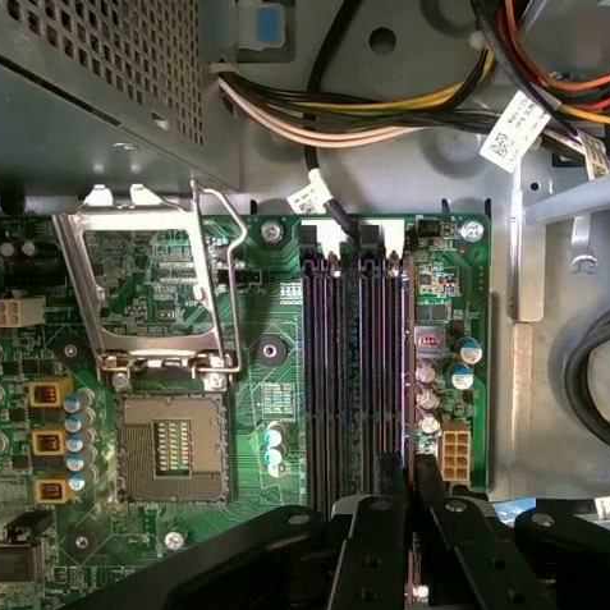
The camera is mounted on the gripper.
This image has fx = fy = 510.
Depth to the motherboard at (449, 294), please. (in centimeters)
18.4cm or so.
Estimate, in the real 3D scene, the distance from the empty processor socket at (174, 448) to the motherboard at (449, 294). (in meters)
Looks like 0.118m.
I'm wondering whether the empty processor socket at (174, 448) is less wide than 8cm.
Yep
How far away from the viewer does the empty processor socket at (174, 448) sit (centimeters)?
Its depth is about 18.9cm.
